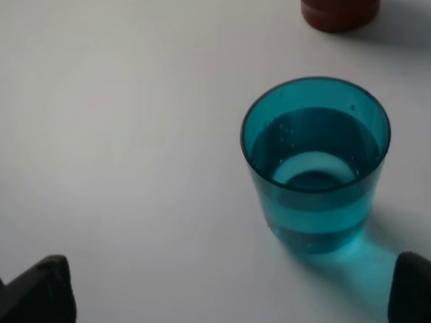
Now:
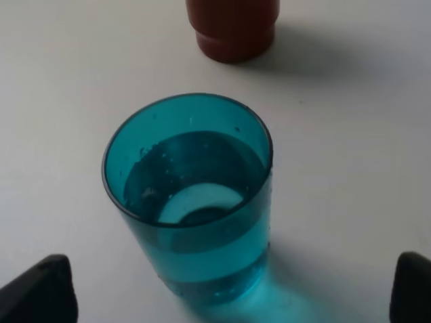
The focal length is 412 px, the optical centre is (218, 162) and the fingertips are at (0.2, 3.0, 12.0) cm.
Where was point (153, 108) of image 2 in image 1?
[281, 87]
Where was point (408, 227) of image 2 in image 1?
out of view
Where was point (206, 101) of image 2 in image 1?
[328, 84]
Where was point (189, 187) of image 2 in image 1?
[300, 154]
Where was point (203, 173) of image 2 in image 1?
[315, 142]
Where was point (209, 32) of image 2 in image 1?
[314, 4]
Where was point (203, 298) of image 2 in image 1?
[304, 246]
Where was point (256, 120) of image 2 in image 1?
[377, 106]
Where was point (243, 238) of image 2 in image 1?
[350, 206]
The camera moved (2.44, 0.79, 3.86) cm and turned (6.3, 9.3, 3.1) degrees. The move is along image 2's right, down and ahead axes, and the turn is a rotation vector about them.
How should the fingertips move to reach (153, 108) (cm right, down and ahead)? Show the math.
In image 1: (281, 87)
Lens distortion: small
Corrected for the turn = (281, 87) rotated by (-6.3, -9.3, -3.1) degrees = (210, 132)
Parallax in x = 210 - 153 = 57 px
Pixels from centre = 210 - 218 = -8 px
Depth = (focal length * move right - pixels from centre * move ahead) / parallax = (412 * 2.44 - (-8) * 3.86) / 57 = (1005.28 - (-30.88)) / 57 = 1036.16 / 57 = 18.2 cm
Right of the camera = (x - centre x) * depth / focal length = (153 - 218) * 18.2 / 412 = -2.9 cm
Down from the camera = (y - centre y) * depth / focal length = (108 - 162) * 18.2 / 412 = -2.4 cm
From the fingertips = (right, down, depth) - fingertips = (-2.9, -2.4, 18.2) - (0.2, 3.0, 12.0) = (-3.1, -5.4, 6.2) cm
If I closed now, would that point be between the fingertips? no
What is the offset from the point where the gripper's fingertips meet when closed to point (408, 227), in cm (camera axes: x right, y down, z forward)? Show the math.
In image 1: out of view, so can't triangulate
Estimated depth ~ 24.8 cm
Right of the camera ~ 11.3 cm
Down from the camera ~ 3.8 cm
From the fingertips = (right, down, depth) - fingertips = (11.3, 3.8, 24.8) - (0.2, 3.0, 12.0) = (11.1, 0.8, 12.8) cm
If I closed now, would that point be between the fingertips? no
